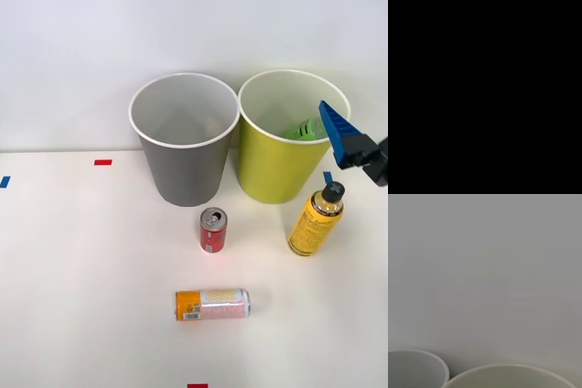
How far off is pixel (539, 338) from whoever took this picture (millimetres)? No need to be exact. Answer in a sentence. From the viewpoint of this photo, pixel (539, 338) is 358 mm away.
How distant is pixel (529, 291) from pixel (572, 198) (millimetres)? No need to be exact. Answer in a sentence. The vector from pixel (572, 198) to pixel (529, 291) has a length of 128 mm.
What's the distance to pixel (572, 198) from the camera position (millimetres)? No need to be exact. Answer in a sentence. Pixel (572, 198) has a depth from the camera of 307 mm.
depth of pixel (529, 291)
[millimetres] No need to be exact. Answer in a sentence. The camera sees pixel (529, 291) at a depth of 352 mm.
